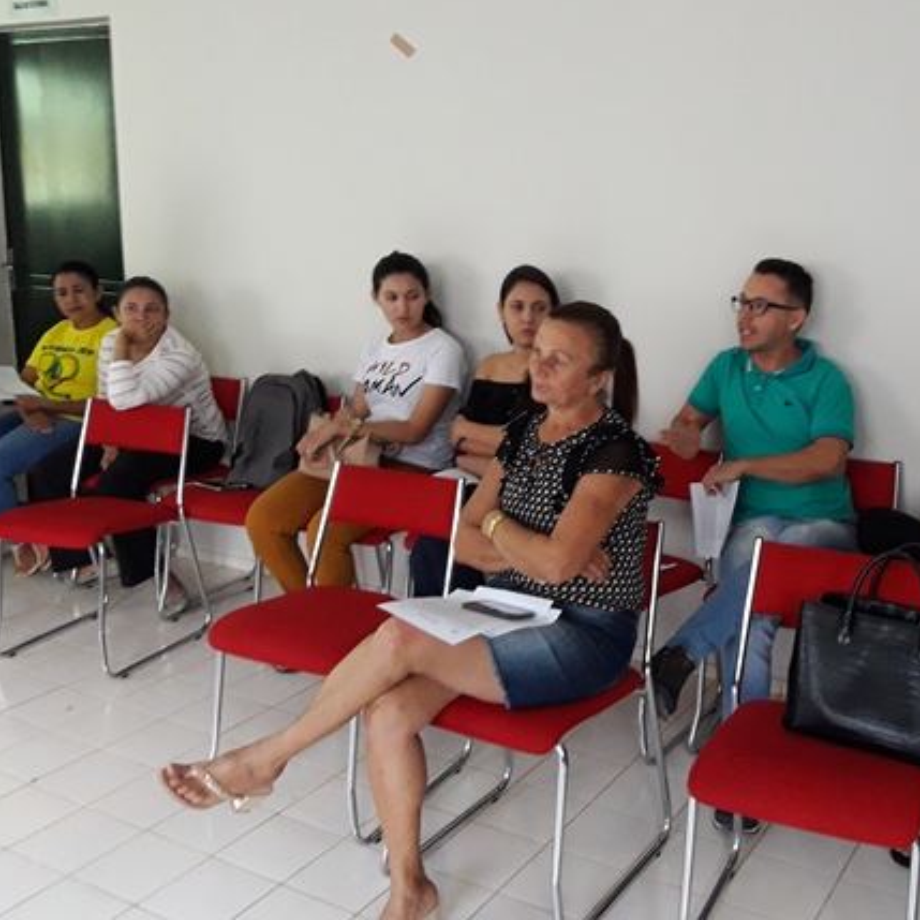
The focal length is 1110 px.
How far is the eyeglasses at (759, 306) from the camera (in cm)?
298.4
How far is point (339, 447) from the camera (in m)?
3.469
